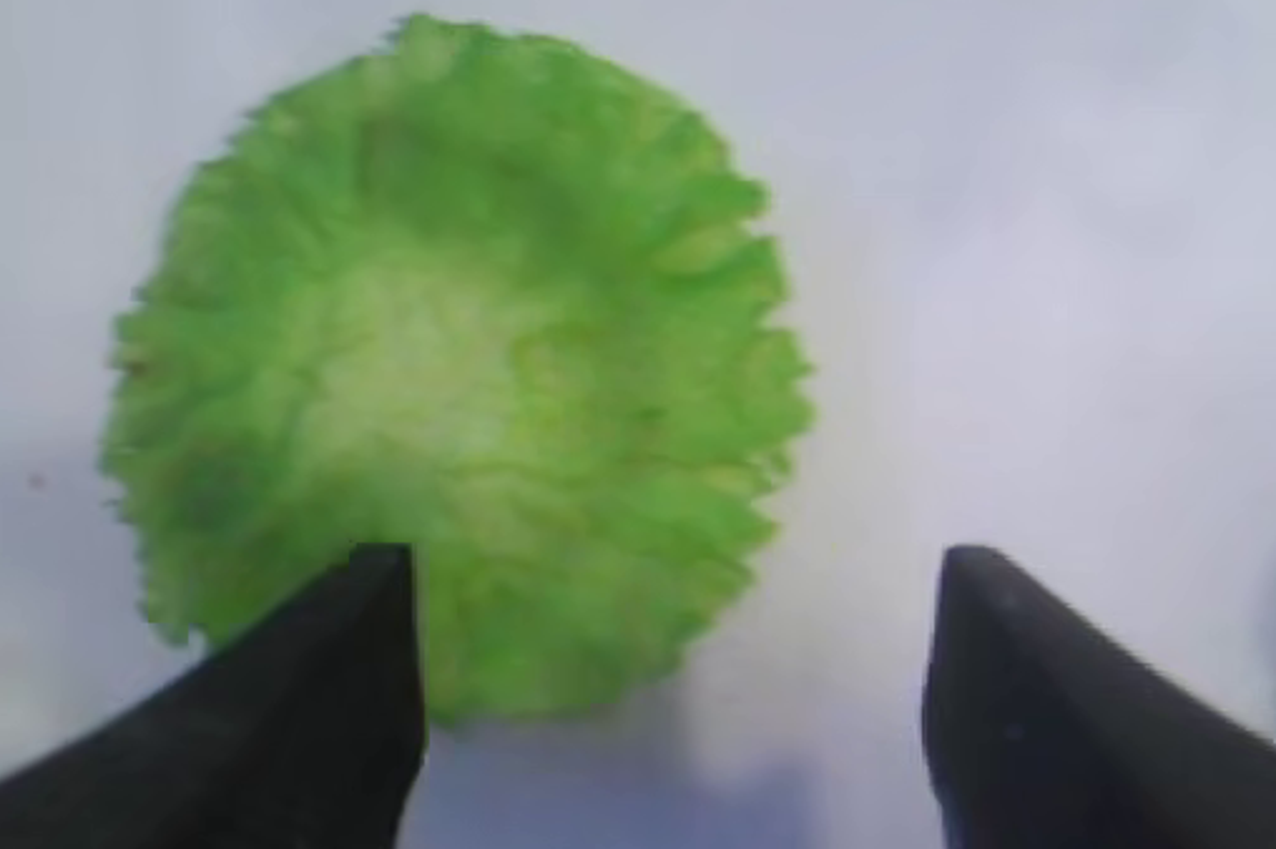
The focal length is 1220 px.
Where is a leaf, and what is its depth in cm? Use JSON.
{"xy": [463, 465], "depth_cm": 20.0}
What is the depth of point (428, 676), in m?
0.20
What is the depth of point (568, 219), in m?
0.20
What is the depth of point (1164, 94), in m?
0.21
